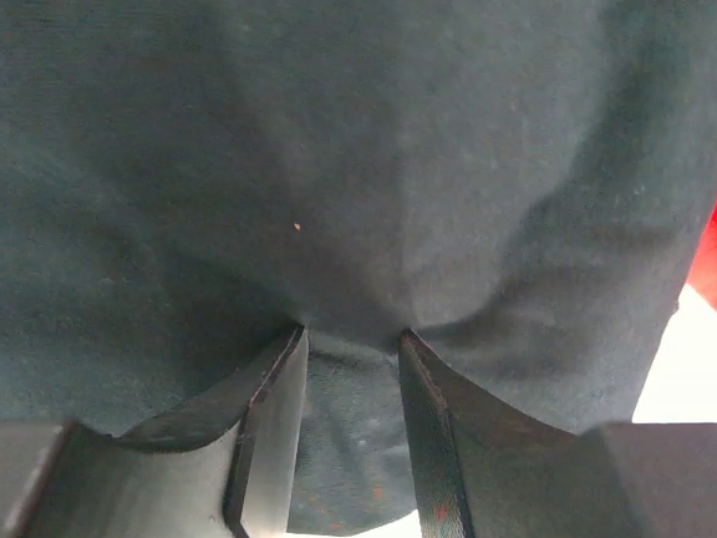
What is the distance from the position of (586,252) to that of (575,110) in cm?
4.1

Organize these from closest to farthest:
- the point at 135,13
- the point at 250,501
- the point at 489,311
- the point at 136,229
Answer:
the point at 250,501 < the point at 135,13 < the point at 136,229 < the point at 489,311

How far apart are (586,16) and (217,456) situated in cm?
11.9

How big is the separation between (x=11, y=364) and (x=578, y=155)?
0.533 ft

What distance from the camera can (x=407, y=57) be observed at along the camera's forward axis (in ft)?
0.353

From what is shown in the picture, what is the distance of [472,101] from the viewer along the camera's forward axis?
11.6 centimetres

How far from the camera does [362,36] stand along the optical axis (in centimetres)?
10.4

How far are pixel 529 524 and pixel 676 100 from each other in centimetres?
12.0

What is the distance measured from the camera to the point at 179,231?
0.389ft

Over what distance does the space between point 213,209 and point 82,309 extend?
45mm

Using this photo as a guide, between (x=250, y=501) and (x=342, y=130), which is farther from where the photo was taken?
(x=342, y=130)

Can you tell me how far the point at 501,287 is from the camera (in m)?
0.146

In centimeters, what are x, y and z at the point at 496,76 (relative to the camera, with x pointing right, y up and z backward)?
(3.2, 4.5, -11.4)

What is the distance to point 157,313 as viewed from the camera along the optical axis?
12.9 centimetres

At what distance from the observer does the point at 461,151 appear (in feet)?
0.397

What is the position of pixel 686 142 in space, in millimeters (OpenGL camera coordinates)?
(86, 33, -128)

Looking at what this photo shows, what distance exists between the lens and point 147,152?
108mm

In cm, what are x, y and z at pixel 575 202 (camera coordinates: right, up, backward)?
(6.1, 1.9, -13.7)

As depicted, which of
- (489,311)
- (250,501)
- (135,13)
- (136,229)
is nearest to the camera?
(250,501)

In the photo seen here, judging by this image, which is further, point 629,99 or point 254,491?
point 629,99

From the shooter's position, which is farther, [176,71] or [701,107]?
[701,107]

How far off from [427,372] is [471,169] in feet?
0.174

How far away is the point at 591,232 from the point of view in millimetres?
140
